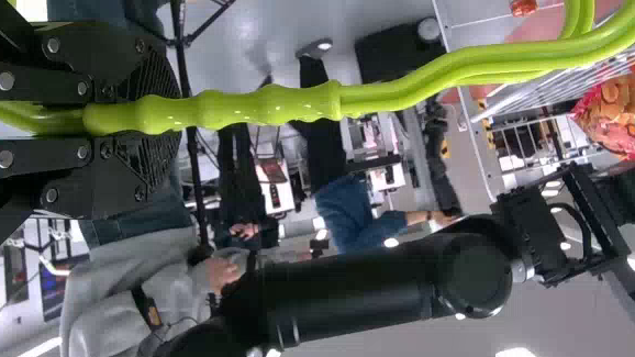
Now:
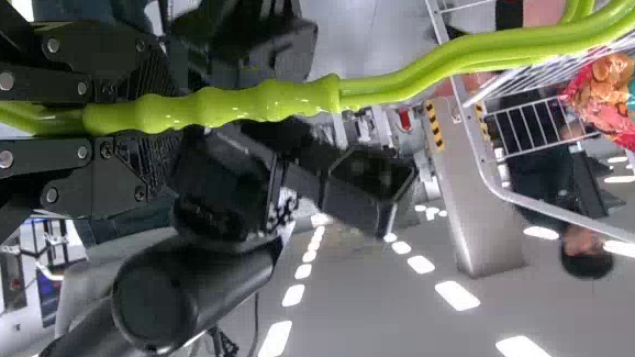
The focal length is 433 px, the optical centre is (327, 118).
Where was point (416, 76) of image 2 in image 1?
moved
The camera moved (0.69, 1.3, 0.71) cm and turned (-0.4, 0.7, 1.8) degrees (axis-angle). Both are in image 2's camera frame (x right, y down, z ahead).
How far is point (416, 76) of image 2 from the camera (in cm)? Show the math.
Match in image 1: it moved, so can't triangulate
Estimated depth ≈ 16.2 cm
